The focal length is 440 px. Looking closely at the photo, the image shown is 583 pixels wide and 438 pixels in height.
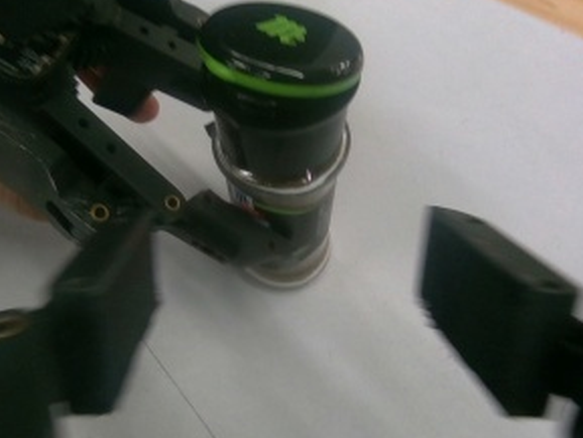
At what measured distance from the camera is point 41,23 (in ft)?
0.298

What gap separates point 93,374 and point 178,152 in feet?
0.571

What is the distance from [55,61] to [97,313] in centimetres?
7.9

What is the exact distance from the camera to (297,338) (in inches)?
7.03

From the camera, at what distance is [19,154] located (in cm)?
10.1

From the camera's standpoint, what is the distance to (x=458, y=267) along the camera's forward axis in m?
0.089

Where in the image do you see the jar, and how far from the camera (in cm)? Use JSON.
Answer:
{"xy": [281, 122], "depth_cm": 10.1}

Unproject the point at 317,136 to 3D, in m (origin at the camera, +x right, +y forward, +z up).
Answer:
(0.006, 0.109, 0.020)

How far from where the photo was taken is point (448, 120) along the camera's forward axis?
23.9 centimetres

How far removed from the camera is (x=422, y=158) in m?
0.226

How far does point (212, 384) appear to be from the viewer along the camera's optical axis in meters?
0.168

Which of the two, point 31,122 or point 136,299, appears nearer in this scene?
point 136,299

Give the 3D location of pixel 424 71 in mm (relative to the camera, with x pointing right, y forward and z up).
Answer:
(76, 258, 85)

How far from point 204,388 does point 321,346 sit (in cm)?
4.9

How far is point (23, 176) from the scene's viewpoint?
0.108 metres

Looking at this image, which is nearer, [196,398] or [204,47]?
[204,47]

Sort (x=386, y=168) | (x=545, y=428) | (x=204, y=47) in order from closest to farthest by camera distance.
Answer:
(x=204, y=47)
(x=545, y=428)
(x=386, y=168)

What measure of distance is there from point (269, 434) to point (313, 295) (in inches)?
2.23
